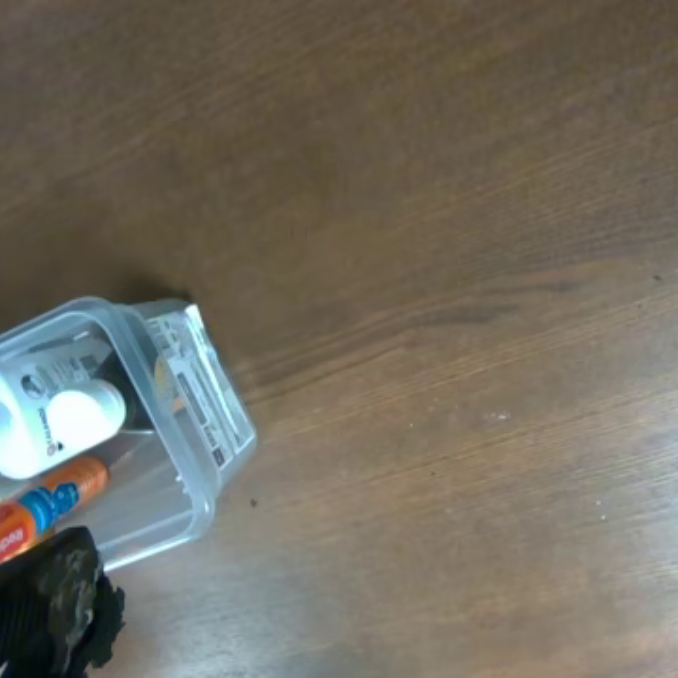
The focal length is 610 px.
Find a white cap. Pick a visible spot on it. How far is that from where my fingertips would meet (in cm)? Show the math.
Where the fingertips would meet: at (390, 561), depth ≈ 9.5 cm
White cap: at (85, 411), depth ≈ 28.5 cm
Ahead = object depth - fingertip depth = 28.5 - 9.5 = 19.0 cm
Right of the fingertips ≈ -14.3 cm
Down from the fingertips ≈ 0.0 cm
Straight-line distance = sqrt(ahead^2 + right^2 + down^2) = sqrt(19.0^2 + (-14.3)^2 + 0.0^2) = 23.8 cm
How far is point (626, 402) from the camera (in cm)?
35.8
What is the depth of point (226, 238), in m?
0.38
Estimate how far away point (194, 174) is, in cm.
37.3
